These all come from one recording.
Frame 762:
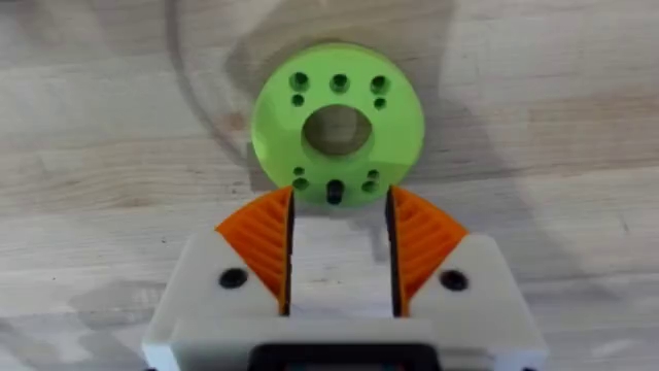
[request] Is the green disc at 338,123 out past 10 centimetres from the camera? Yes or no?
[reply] Yes
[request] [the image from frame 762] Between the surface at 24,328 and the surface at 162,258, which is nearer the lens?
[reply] The surface at 162,258 is nearer the lens.
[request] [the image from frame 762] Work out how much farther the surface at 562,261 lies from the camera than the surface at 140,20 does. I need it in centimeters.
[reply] That's about 7.2 centimetres.
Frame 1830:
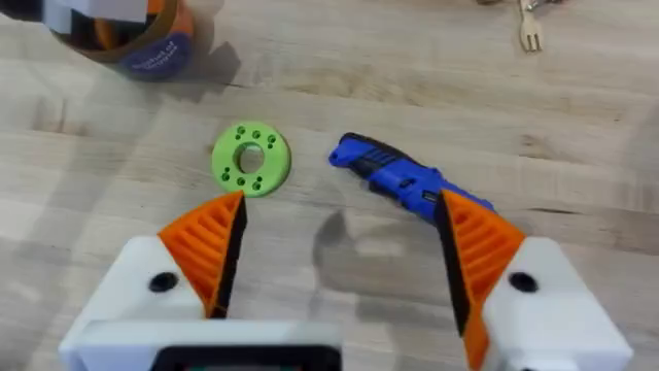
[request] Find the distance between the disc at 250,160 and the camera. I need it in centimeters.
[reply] 45.5 centimetres from the camera.
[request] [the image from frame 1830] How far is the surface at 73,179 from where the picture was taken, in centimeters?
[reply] About 47.0 centimetres.
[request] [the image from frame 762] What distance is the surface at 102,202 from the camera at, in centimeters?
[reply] The surface at 102,202 sits about 24.1 centimetres away.
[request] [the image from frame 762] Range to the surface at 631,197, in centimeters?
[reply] The surface at 631,197 sits about 23.3 centimetres away.
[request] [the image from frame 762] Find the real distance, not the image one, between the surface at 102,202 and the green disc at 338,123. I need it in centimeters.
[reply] Roughly 16.1 centimetres.
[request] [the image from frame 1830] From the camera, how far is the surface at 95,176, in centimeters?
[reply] The surface at 95,176 sits about 46.8 centimetres away.
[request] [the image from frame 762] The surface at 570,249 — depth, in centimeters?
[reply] 25.4 centimetres, roughly.
